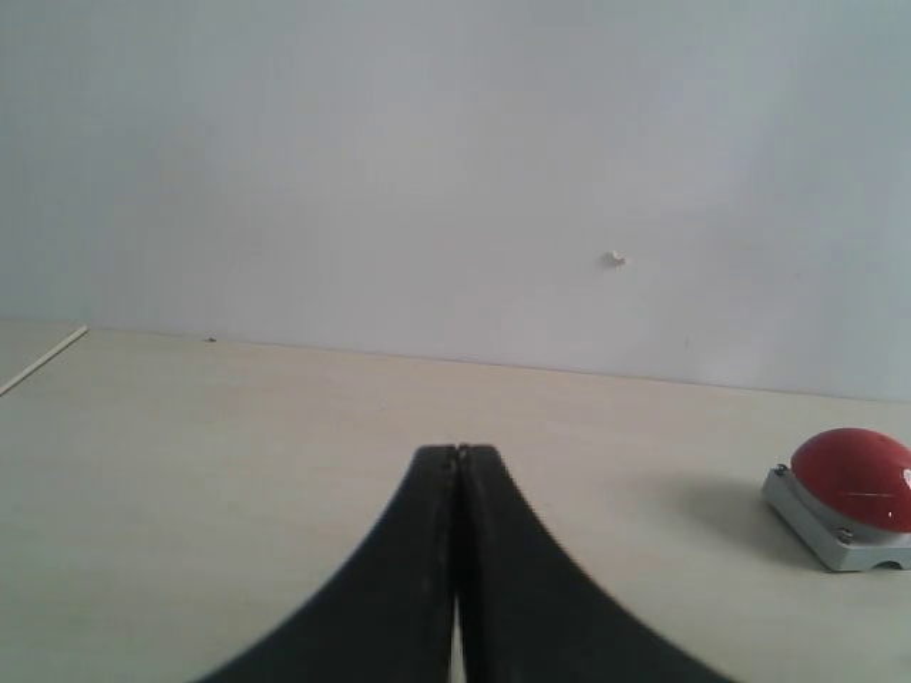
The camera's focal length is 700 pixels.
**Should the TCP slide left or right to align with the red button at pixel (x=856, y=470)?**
Right.

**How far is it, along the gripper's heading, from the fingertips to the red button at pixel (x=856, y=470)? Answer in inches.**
11.6 in.

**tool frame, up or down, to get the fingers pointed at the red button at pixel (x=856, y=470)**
Down.

